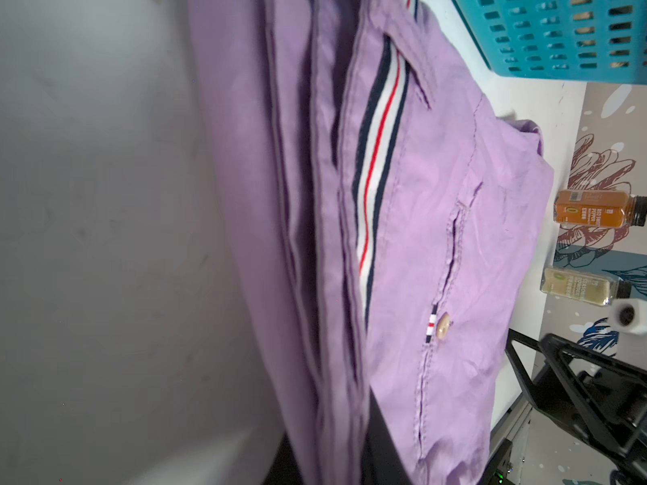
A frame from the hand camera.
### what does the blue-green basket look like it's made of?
plastic, by the look of it

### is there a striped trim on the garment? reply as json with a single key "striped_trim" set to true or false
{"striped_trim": true}

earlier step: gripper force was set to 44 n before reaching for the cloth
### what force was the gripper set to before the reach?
44 n

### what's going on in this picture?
a light purple garment with striped trim lies bunched on a pale surface, with a slotted basket, a couple of small bottles and some black hardware around it.

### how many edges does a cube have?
a cube has 12 edges.

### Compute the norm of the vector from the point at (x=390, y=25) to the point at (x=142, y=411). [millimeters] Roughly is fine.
137 mm

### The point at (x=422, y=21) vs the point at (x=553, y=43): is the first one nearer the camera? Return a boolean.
True

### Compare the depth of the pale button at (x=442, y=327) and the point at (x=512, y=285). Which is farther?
The point at (x=512, y=285)

